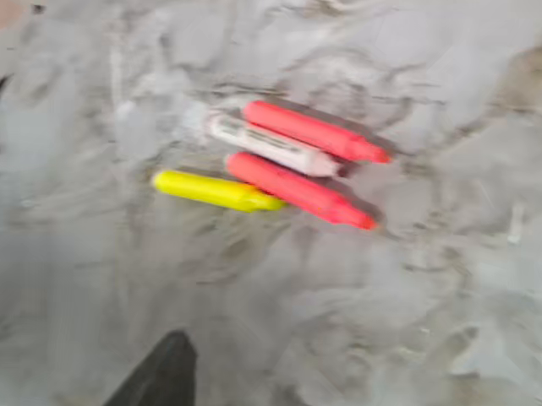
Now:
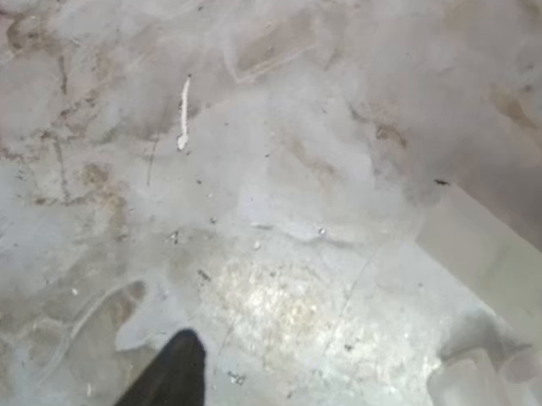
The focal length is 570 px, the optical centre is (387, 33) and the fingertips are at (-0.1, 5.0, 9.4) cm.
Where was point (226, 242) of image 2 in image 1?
[539, 305]
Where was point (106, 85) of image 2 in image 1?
[465, 200]
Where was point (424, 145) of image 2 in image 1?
out of view
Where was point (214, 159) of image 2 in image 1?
[535, 250]
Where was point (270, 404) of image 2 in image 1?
out of view
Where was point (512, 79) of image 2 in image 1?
out of view
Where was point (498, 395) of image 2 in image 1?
out of view
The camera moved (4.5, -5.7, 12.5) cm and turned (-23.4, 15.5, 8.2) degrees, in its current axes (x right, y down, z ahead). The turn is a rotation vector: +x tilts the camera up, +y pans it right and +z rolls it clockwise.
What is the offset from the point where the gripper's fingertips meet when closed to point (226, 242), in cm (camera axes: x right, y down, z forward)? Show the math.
Match in image 1: (539, 305)
Lens distortion: small
Corrected for the turn = (539, 305) rotated by (23.4, -15.5, -8.2) degrees = (390, 38)
Shift in y = 38 − 242 = -204 px
Pixels from centre = 38 − 33 = 5 px
Depth = (focal length × move down − pixels from centre × move ahead) ÷ shift = (570 × (-5.7) − 5 × 12.5) ÷ (-204) = (-3249 − 62.5) ÷ (-204) = -3311.5 ÷ (-204) = 16.2 cm
Right of the camera ≈ -4.6 cm
Down from the camera ≈ 5.6 cm
From the fingertips = (right, down, depth) − fingertips = (-4.6, 5.6, 16.2) − (-0.1, 5.0, 9.4) = (-4.5, 0.6, 6.8) cm
Is that point where the fingertips would close? no
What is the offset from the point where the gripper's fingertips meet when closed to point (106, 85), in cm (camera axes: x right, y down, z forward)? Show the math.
Match in image 1: (465, 200)
Lens distortion: small
Corrected for the turn = (465, 200) rotated by (23.4, -15.5, -8.2) degrees = (314, -40)
Shift in x = 314 − 106 = 208 px
Pixels from centre = 314 − 387 = -73 px
Depth = (focal length × move right − pixels from centre × move ahead) ÷ shift = (570 × 4.5 − (-73) × 12.5) ÷ 208 = (2565 − (-912.5)) ÷ 208 = 3477.5 ÷ 208 = 16.7 cm
Right of the camera = (x − centre x) × depth ÷ focal length = (106 − 387) × 16.7 ÷ 570 = -8.2 cm
Down from the camera = (y − centre y) × depth ÷ focal length = (85 − 33) × 16.7 ÷ 570 = 1.5 cm
From the fingertips = (right, down, depth) − fingertips = (-8.2, 1.5, 16.7) − (-0.1, 5.0, 9.4) = (-8.1, -3.5, 7.3) cm
Is that point where the fingertips would close? no
